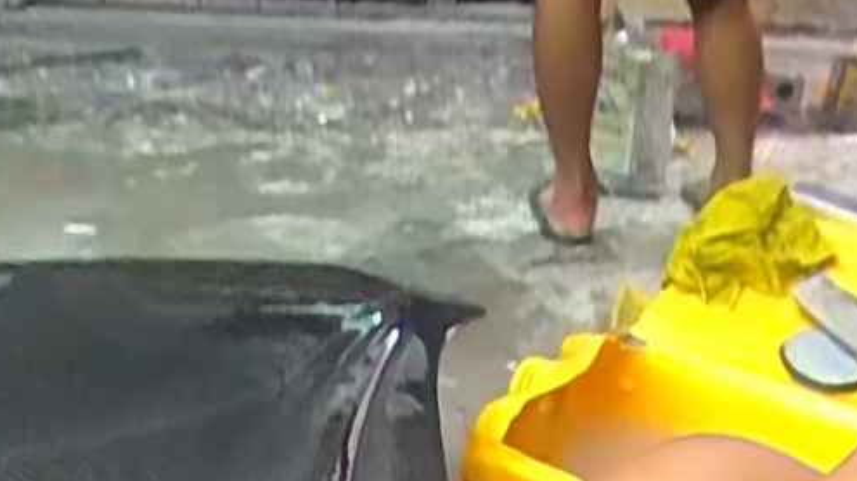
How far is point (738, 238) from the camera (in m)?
1.046
